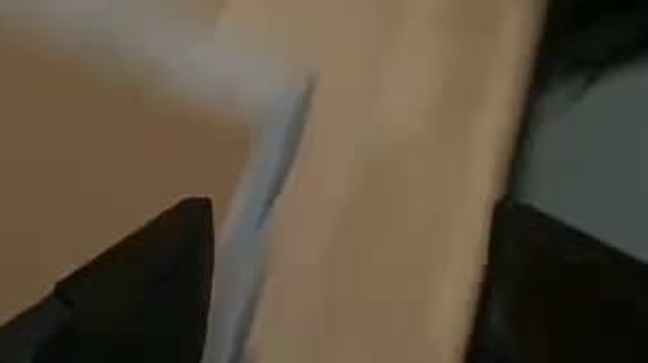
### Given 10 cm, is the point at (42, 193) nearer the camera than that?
no

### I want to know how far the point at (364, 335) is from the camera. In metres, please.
Estimated at 0.503 m.

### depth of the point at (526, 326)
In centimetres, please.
About 9.7 cm.

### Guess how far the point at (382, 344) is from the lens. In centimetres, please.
50.9 cm from the camera.

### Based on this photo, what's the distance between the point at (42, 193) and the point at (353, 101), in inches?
Approximately 12.1 in.

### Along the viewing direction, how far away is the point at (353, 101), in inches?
It's roughly 20.6 in from the lens.

